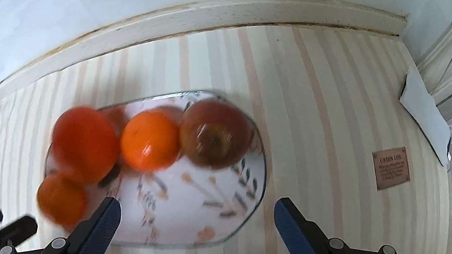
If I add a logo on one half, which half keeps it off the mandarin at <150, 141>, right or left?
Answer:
Right.
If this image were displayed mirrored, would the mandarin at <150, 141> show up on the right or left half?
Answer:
Right.
